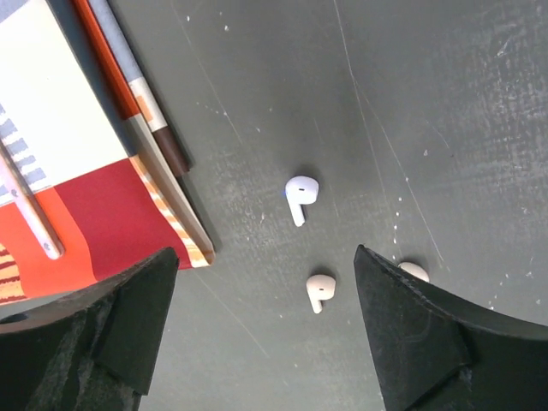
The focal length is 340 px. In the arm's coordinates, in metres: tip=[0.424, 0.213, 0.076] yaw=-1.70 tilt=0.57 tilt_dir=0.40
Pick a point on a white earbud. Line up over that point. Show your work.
White earbud: at (301, 188)
Spot straight below the gripper: (293, 211)
Error right in the image ≈ 0.006 m
Error up in the image ≈ 0.017 m
Image right, in the arm's axes = (cos(yaw), sin(yaw)) = (cos(-1.70), sin(-1.70)) = (-0.129, -0.992)
Image up, in the arm's axes = (-sin(yaw), cos(yaw)) = (0.992, -0.129)
Move = error right × image right + error up × image up = 0.006 × (-0.129, -0.992) + 0.017 × (0.992, -0.129) = (0.016, -0.008) m
Goal = tip + move = (0.424, 0.213) + (0.016, -0.008) = (0.440, 0.205) m
Distance to move = √(0.016² + (-0.008)²) = 0.018 m
Lined up already (within 0.02 m)? 0.018 < 0.02, so yes
